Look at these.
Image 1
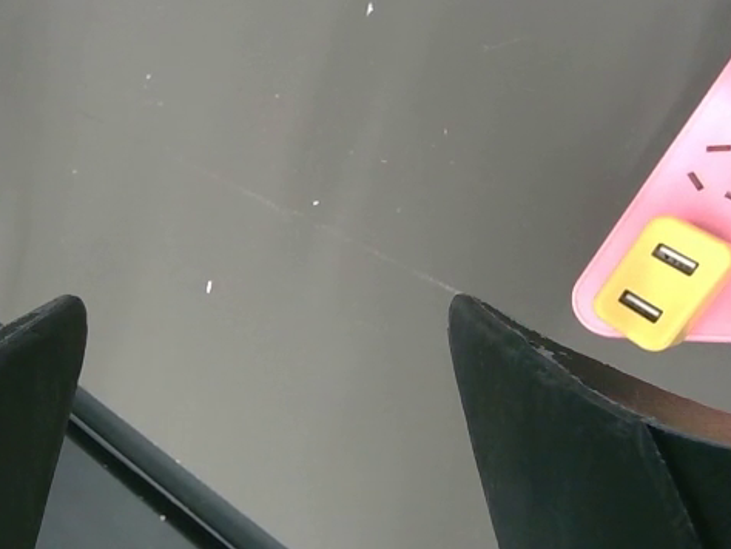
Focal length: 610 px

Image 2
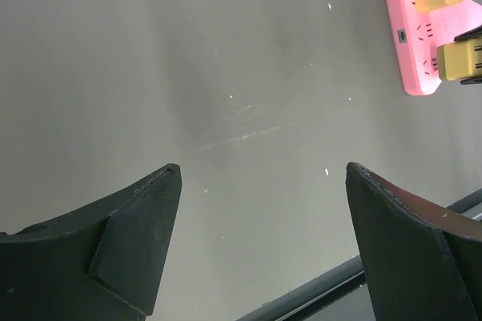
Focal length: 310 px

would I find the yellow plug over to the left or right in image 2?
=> right
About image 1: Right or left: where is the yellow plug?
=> right
